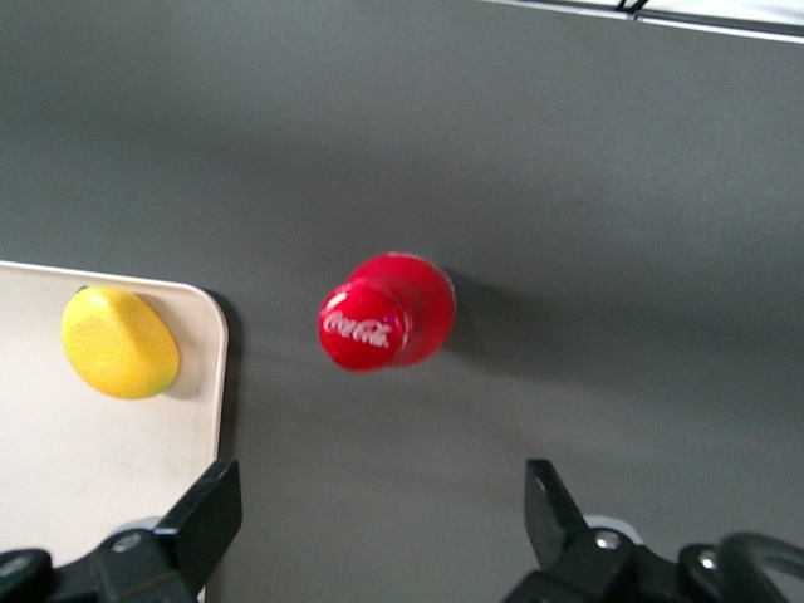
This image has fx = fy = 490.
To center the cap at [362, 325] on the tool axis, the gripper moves 0.4 cm to the left and 4.7 cm up.
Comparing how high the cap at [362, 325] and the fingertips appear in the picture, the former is higher.
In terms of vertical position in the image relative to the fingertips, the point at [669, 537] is further down.
